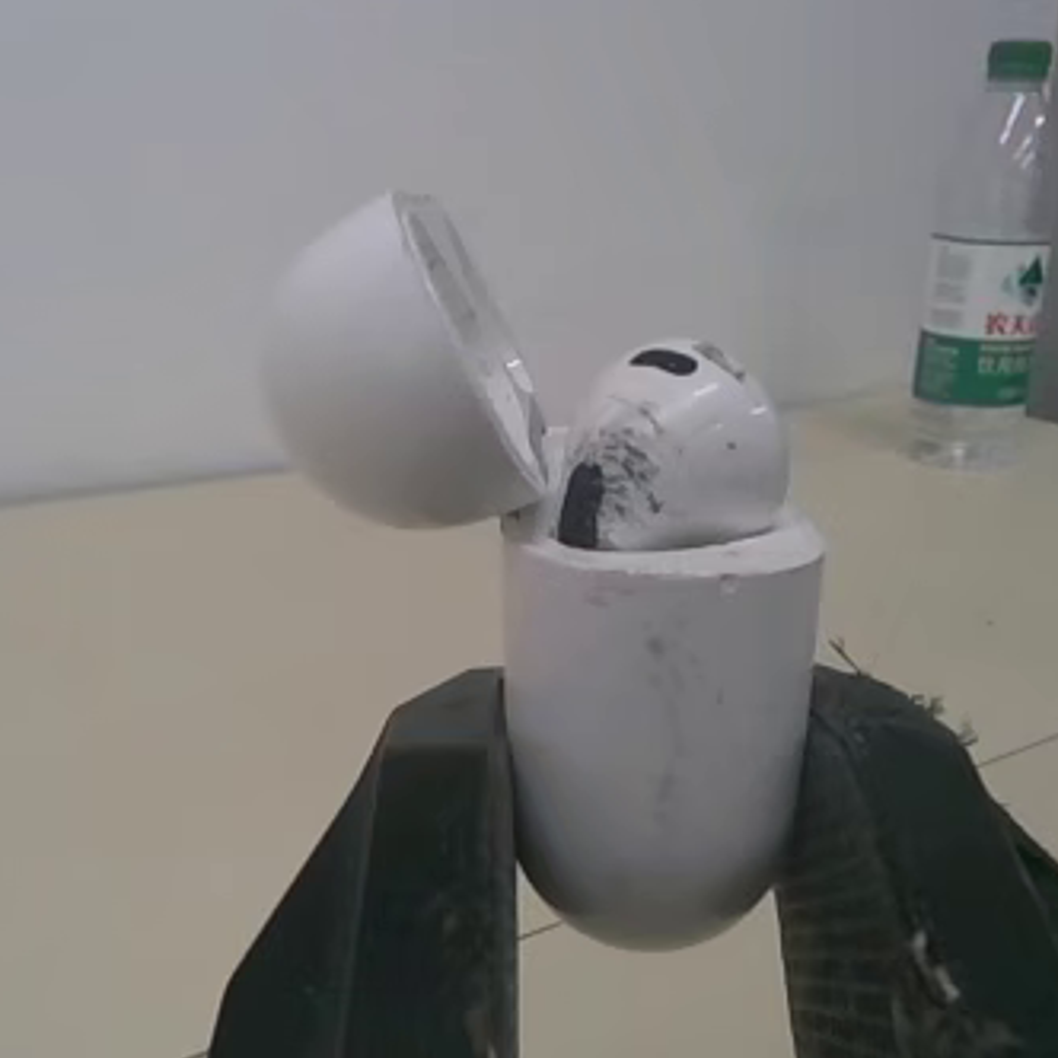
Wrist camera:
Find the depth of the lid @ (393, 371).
7 cm.

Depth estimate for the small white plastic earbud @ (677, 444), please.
8 cm.

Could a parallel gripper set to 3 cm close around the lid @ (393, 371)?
Yes.

